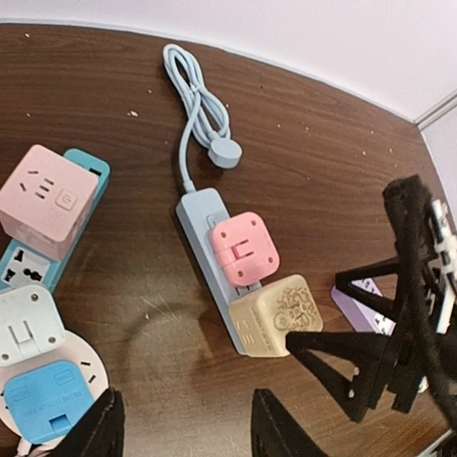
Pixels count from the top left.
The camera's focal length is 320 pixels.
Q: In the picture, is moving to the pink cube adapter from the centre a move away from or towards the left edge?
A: towards
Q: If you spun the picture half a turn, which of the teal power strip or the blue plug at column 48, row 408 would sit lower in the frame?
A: the teal power strip
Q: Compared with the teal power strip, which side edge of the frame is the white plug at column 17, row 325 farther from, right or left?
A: right
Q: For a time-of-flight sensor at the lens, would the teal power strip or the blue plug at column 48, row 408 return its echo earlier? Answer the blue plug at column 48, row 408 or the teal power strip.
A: the blue plug
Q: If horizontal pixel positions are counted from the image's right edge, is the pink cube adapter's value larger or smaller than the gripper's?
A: larger
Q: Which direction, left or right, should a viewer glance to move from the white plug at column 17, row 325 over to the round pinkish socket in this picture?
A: right
